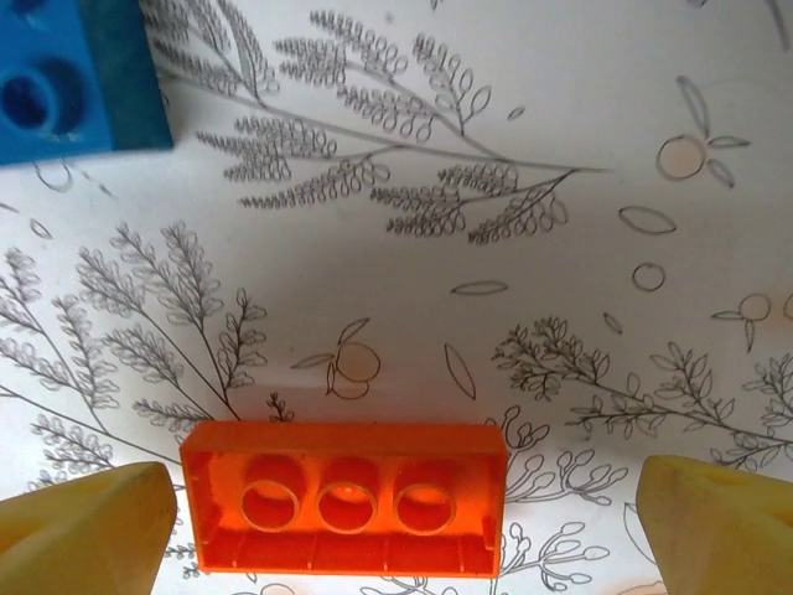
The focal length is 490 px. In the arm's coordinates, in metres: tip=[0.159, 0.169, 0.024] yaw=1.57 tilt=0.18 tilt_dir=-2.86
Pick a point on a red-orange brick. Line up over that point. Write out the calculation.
Red-orange brick: at (343, 497)
Going straight down, the gripper lands at: (407, 467)
Offset right in the image ≈ -0.014 m
Offset up in the image ≈ -0.010 m
Image right, in the arm's axes = (cos(yaw), sin(yaw)) = (cos(1.57), sin(1.57)) = (0.001, 1.000)
Image up, in the arm's axes = (-sin(yaw), cos(yaw)) = (-1.000, 0.001)
Move = offset right × image right + offset up × image up = -0.014 × (0.001, 1.000) + (-0.010) × (-1.000, 0.001) = (0.010, -0.014) m
Target = tip + move = (0.159, 0.169) + (0.010, -0.014) = (0.169, 0.155) m
Distance to move = √(0.010² + (-0.014)²) = 0.017 m
Lined up before the move (within 0.02 m)? 0.017 < 0.02, so yes
